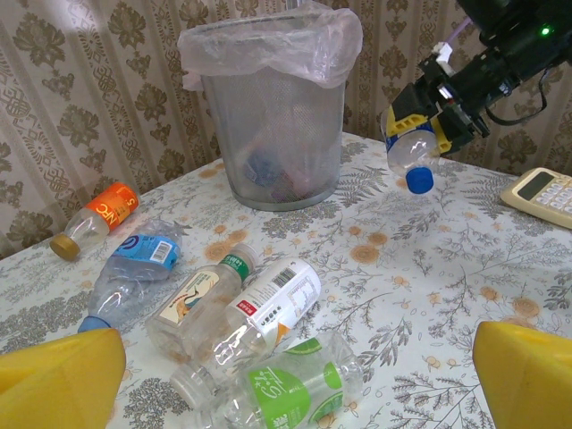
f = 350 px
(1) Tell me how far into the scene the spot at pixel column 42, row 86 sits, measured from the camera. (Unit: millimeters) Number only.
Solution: 543
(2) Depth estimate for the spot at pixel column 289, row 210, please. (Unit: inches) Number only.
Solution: 24.0
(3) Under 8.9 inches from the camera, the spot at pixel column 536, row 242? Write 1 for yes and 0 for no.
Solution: 0
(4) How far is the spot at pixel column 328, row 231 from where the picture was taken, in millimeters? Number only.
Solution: 553
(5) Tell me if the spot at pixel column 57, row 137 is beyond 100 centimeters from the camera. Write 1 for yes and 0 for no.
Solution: 0
